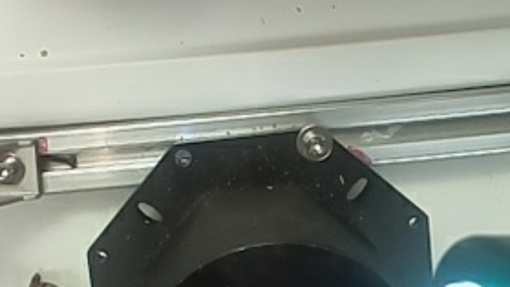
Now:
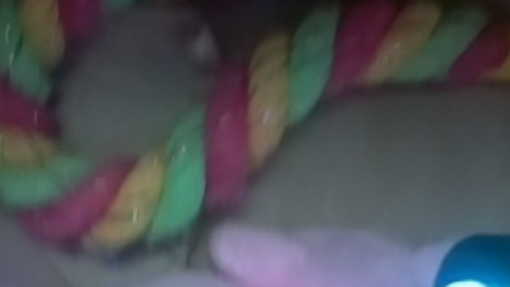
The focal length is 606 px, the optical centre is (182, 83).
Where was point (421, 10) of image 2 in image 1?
out of view
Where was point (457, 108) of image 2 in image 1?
out of view
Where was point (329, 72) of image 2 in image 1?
out of view
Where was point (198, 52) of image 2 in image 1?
out of view
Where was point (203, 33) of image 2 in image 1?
out of view
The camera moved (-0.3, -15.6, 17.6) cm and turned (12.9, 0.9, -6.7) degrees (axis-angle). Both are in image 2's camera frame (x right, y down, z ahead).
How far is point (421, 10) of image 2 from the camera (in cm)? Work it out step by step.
Match in image 1: out of view, so can't triangulate
Depth by eye: about 11.6 cm
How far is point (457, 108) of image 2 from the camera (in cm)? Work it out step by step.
Match in image 1: out of view, so can't triangulate
Depth by eye: about 12.8 cm
